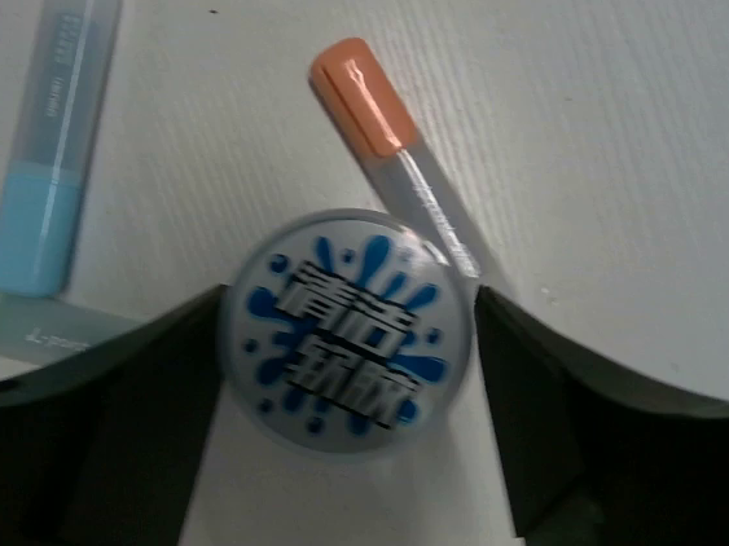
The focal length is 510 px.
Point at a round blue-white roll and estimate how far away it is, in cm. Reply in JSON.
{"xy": [346, 331], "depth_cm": 12.5}
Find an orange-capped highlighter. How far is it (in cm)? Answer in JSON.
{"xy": [365, 100], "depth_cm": 17.9}
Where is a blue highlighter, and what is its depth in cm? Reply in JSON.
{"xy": [45, 184], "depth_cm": 17.2}
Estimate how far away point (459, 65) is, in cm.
19.6
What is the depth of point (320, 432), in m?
0.125
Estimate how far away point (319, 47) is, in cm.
19.2
